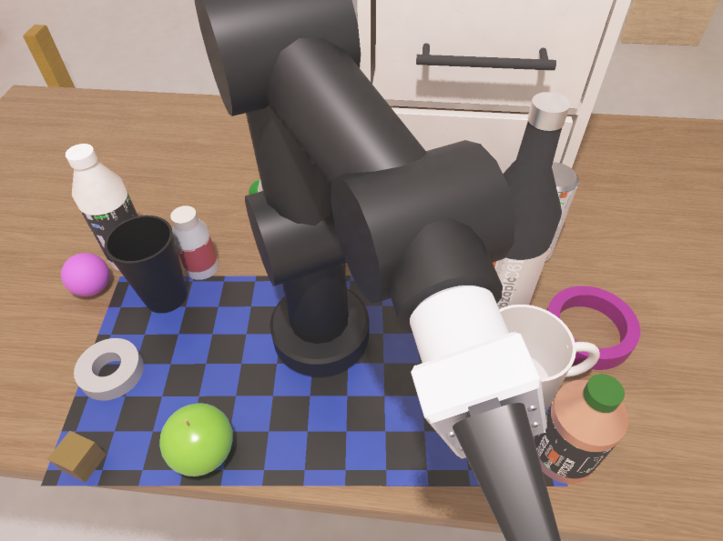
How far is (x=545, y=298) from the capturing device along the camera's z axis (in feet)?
2.269

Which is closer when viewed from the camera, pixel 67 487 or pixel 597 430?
pixel 597 430

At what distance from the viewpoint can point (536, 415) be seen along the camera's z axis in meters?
0.290

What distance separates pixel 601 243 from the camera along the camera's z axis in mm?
752

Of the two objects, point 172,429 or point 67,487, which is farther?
point 67,487

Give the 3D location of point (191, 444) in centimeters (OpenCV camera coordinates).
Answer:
(-15.9, 16.3, 51.1)

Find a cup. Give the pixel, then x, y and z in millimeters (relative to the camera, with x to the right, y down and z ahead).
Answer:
(153, 271), at (-235, 1, 616)

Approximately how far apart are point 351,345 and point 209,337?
180mm

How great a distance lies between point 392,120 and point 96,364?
0.466 meters

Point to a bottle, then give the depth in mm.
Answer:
[194, 244], 670 mm

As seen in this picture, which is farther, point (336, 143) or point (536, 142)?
point (536, 142)

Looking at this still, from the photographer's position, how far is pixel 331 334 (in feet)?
1.983

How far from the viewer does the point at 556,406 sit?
19.39 inches

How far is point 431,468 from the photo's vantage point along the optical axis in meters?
0.554

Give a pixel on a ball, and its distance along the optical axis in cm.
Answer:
(85,275), 66.7 cm

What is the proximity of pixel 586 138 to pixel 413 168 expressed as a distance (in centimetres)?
67.4

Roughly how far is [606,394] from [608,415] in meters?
0.021

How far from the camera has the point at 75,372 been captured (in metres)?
0.610

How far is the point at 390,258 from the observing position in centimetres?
32.5

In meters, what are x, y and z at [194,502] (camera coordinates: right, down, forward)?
(-0.433, 0.602, 1.416)
